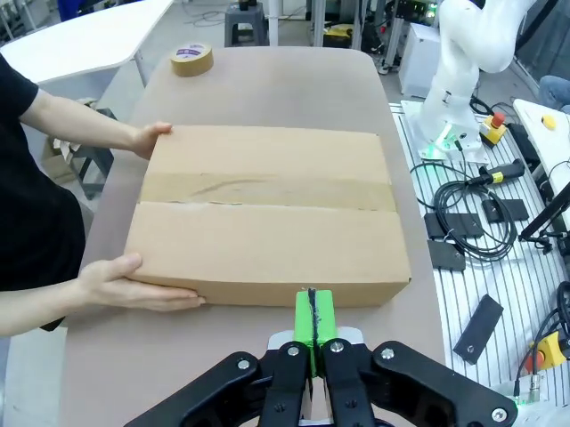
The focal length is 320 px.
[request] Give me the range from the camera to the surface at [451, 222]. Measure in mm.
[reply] 685mm
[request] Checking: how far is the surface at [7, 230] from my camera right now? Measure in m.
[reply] 0.38m
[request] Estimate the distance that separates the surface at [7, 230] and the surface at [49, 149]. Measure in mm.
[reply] 1262mm
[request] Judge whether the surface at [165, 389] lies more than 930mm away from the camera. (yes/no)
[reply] no
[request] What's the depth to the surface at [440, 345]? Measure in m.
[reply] 0.42m
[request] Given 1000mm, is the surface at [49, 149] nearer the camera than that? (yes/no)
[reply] no
